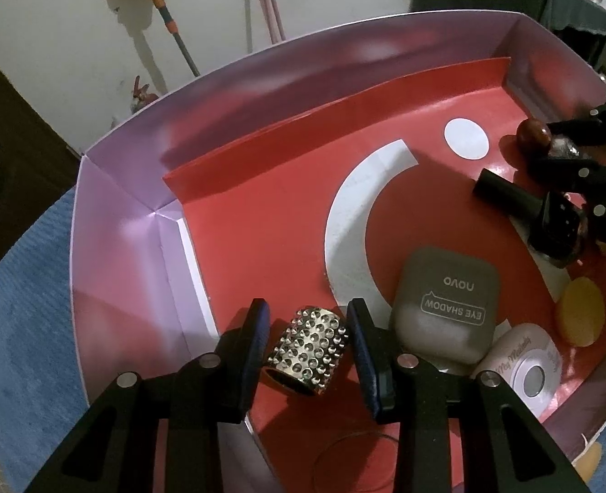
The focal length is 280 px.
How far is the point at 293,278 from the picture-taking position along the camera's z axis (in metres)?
0.14

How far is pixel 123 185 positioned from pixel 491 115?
242 millimetres

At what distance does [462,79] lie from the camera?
0.15 meters

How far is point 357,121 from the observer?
153 mm

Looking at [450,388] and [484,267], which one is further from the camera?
[484,267]

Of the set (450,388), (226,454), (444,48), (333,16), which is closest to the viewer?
(450,388)

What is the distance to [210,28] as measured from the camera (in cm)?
80.9

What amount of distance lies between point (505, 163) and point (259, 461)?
0.719 ft

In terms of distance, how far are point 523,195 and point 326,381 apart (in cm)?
13.6

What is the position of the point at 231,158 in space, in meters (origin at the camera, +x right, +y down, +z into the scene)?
(-0.039, -0.047, 0.143)

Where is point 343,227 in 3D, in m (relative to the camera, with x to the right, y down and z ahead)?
(0.021, -0.010, 0.142)

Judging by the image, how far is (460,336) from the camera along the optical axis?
99 mm

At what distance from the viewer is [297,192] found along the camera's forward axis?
152 mm

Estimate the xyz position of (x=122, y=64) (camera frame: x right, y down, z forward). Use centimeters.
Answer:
(-71.3, -70.2, 75.8)

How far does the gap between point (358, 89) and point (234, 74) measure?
71mm

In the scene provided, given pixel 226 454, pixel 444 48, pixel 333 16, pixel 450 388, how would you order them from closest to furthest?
pixel 450 388 < pixel 226 454 < pixel 444 48 < pixel 333 16

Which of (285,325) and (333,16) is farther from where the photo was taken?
(333,16)

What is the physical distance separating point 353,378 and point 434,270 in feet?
0.20

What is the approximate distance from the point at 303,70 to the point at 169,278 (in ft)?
0.44

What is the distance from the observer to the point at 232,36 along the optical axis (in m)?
0.88

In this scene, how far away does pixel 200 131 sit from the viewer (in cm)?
12.9

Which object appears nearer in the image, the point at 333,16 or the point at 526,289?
the point at 526,289

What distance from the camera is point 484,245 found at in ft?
0.42
